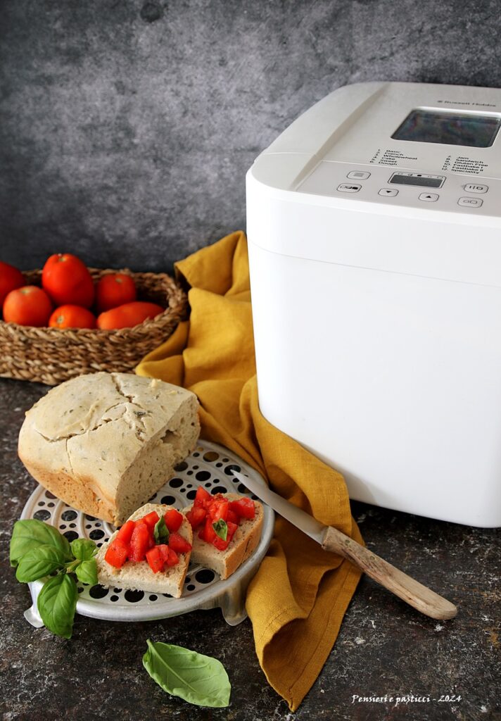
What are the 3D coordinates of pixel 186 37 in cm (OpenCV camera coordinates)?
(-10, -51, 115)

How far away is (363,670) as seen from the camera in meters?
0.78

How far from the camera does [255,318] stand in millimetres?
896

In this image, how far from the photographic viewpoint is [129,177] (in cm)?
130

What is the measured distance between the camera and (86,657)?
0.80m

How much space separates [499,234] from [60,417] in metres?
0.58

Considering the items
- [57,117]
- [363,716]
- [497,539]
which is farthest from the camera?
[57,117]

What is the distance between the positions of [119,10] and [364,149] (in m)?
0.55

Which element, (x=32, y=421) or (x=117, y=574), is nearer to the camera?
(x=117, y=574)

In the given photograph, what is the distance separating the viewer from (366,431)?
877mm

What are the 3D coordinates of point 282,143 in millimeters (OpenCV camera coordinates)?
(38, -256, 860)

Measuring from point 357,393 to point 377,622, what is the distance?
0.26m

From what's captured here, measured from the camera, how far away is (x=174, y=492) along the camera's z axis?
0.96 meters

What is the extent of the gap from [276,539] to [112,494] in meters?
0.22

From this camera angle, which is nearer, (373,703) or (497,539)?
(373,703)

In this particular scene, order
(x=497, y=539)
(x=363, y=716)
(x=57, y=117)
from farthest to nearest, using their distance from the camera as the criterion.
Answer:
(x=57, y=117), (x=497, y=539), (x=363, y=716)

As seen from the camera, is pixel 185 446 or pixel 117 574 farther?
pixel 185 446

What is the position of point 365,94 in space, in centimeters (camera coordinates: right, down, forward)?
(16, -37, 100)

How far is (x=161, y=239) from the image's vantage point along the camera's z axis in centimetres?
135

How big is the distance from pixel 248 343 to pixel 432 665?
0.56 meters

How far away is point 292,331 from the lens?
0.85 m

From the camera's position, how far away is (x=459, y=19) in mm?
1021

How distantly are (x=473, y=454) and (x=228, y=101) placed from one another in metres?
0.69
